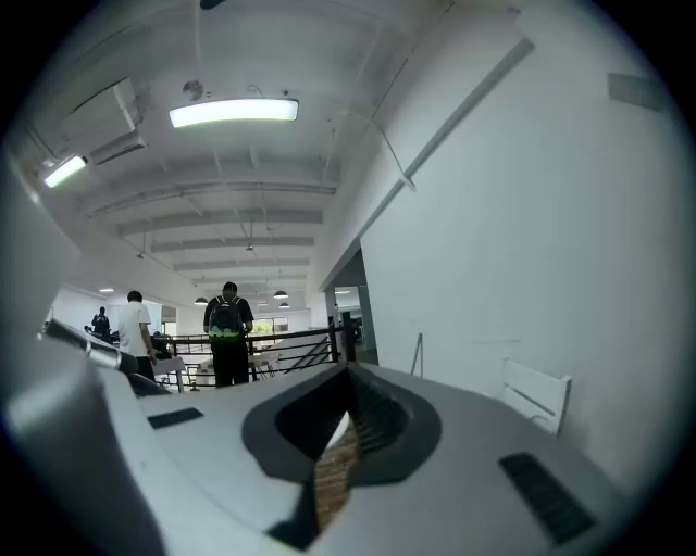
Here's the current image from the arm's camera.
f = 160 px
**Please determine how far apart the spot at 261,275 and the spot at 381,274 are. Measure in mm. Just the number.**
5021

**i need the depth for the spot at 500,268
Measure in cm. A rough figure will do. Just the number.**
60

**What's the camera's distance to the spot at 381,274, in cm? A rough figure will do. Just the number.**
161

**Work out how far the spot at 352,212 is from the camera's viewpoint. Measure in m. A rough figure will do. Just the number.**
2.09

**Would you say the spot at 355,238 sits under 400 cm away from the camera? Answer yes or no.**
Yes.

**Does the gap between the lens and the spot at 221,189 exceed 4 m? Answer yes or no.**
No.

